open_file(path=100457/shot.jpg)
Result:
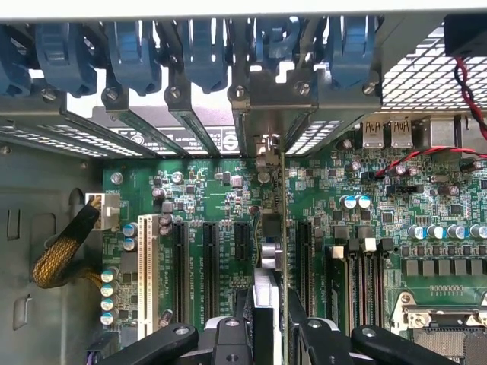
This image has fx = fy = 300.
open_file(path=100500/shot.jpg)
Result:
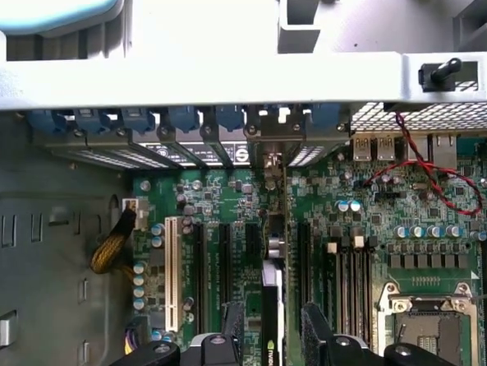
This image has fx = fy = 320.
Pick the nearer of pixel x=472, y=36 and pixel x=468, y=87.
Pixel x=468, y=87 is nearer the lens.
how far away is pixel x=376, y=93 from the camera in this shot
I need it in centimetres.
It's about 10.8 centimetres away.
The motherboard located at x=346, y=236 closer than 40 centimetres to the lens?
Yes.
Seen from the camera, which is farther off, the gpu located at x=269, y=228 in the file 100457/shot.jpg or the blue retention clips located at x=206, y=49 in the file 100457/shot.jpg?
The gpu is further away.
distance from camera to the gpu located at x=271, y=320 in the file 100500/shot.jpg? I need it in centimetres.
About 17.9 centimetres.
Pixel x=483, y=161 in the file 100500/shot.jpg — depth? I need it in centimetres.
It's about 25.2 centimetres away.
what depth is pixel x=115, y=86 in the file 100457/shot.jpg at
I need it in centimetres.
Close to 9.5 centimetres.
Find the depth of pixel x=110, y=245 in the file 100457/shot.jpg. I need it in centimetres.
About 20.3 centimetres from the camera.
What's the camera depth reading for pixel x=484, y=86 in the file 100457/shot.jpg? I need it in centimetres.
Somewhere near 13.2 centimetres.
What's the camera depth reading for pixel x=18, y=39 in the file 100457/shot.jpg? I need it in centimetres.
That's 8.6 centimetres.
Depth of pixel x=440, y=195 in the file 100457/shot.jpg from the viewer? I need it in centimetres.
It's roughly 20.1 centimetres from the lens.
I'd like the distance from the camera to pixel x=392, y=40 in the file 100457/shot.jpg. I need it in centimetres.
The camera is 8.9 centimetres from pixel x=392, y=40 in the file 100457/shot.jpg.
